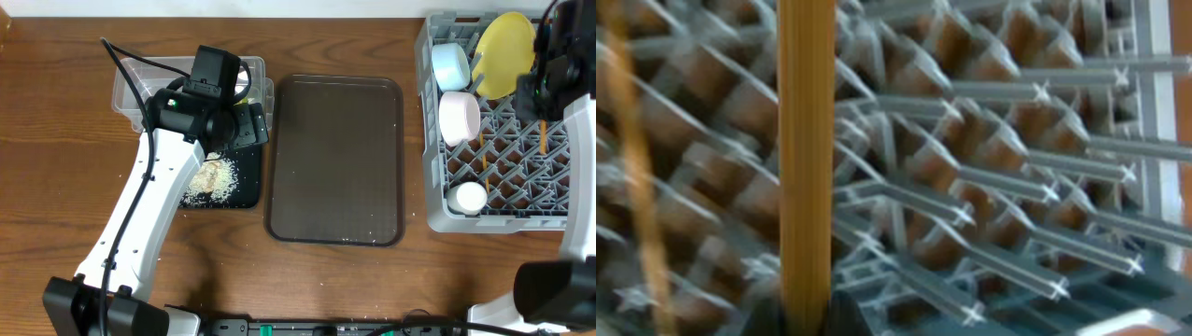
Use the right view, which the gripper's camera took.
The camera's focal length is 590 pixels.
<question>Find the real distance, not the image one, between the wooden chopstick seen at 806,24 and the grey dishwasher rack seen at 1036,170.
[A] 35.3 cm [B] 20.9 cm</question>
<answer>[A] 35.3 cm</answer>
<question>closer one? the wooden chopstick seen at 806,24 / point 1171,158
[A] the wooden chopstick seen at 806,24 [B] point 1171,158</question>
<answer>[A] the wooden chopstick seen at 806,24</answer>
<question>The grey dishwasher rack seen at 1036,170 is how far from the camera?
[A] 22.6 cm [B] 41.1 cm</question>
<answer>[B] 41.1 cm</answer>
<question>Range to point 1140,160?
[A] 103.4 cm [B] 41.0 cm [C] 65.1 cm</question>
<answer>[B] 41.0 cm</answer>
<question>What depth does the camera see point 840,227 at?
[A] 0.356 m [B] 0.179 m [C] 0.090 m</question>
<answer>[A] 0.356 m</answer>
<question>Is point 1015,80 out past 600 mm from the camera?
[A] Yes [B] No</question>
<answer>[B] No</answer>
